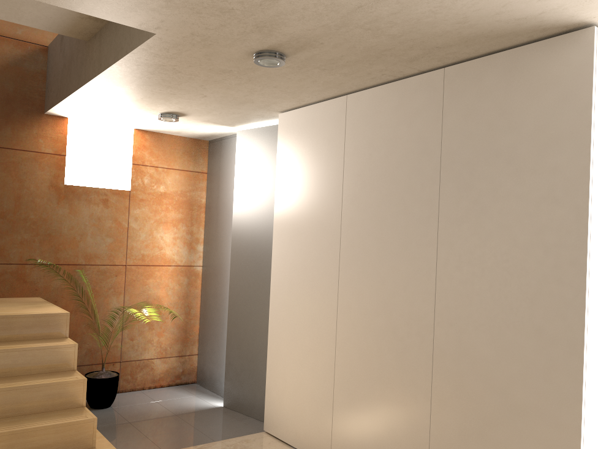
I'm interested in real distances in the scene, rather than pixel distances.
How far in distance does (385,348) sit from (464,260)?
0.77m

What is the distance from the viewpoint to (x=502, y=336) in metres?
2.63

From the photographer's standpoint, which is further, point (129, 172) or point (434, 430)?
point (129, 172)

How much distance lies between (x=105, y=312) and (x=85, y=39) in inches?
98.6

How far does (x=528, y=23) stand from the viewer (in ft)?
7.91

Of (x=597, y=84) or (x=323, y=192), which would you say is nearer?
(x=597, y=84)

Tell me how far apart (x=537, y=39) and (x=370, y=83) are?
1.07 metres

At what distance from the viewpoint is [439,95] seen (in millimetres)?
3028

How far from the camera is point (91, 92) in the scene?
13.0ft

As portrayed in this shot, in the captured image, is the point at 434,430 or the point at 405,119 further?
the point at 405,119

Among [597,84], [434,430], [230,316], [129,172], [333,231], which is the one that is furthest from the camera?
[129,172]

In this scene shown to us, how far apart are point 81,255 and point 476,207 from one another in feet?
11.8

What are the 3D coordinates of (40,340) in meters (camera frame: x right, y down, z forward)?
(-1.80, 0.81, 3.77)

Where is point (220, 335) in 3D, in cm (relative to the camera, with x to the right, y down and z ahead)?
(-77, 108, 527)

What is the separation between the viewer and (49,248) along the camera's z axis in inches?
187

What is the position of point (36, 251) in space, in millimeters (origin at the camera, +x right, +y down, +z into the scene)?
(-2278, 232, 4699)

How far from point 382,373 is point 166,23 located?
226cm

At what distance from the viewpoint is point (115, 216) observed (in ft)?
16.8

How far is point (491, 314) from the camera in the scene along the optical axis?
106 inches

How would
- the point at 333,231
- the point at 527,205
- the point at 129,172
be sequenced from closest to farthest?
1. the point at 527,205
2. the point at 333,231
3. the point at 129,172

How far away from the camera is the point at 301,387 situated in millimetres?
3864

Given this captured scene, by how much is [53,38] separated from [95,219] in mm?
1658

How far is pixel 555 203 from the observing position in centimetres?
247
